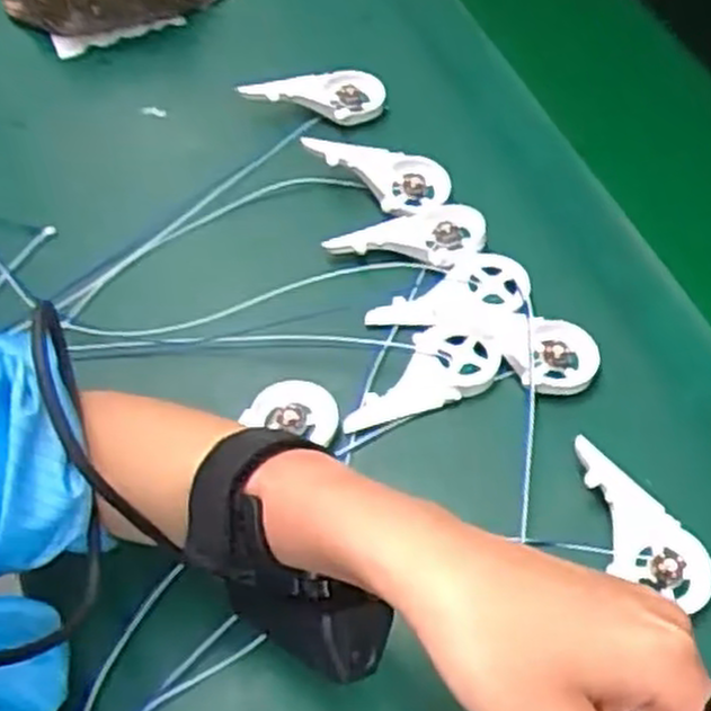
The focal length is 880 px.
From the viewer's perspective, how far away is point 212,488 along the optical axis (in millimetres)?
318

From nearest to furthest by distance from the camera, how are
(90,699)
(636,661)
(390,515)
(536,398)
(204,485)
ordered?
(636,661) → (390,515) → (204,485) → (90,699) → (536,398)

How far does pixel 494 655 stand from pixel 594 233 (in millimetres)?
349

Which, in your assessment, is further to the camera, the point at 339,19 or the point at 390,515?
the point at 339,19

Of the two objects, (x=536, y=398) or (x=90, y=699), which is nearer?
(x=90, y=699)

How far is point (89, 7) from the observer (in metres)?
0.654

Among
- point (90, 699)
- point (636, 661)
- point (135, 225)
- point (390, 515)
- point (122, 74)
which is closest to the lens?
point (636, 661)

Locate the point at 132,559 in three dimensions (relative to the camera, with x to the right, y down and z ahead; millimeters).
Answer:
(-105, 97, 433)

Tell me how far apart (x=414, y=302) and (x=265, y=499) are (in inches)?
8.54

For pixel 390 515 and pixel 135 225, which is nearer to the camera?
pixel 390 515

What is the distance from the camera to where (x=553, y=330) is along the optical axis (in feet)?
1.601

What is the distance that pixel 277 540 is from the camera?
1.020ft

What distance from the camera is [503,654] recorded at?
9.82 inches

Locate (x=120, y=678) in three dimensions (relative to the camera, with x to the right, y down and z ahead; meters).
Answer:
(-0.106, 0.146, 0.413)

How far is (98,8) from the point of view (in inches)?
25.77

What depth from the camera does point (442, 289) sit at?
501 millimetres

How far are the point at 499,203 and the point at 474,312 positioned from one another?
0.441 ft

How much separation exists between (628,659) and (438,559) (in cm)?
6.2

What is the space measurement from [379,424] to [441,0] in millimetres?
381

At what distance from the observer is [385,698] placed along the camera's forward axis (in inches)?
15.81

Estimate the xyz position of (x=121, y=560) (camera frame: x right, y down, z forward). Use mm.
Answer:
(-110, 97, 431)

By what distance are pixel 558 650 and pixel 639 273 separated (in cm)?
32.7

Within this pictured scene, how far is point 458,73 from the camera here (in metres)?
0.637
